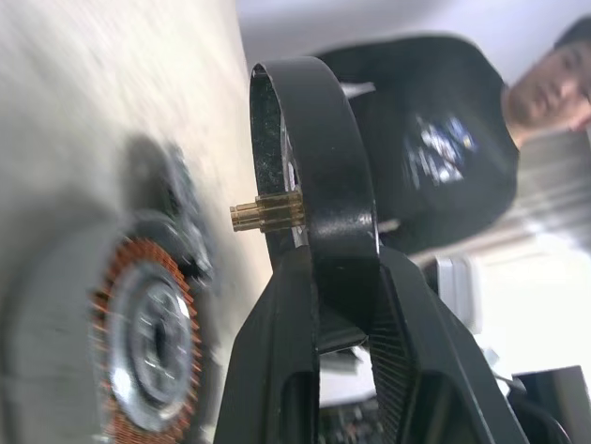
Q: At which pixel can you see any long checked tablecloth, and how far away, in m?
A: No long checked tablecloth in this image
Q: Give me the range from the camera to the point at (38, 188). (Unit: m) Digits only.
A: 0.126
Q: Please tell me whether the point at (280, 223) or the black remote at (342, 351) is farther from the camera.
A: Black remote not visible
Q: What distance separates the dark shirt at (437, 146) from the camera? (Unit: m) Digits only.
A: 0.872
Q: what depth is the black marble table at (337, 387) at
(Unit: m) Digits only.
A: Not in view
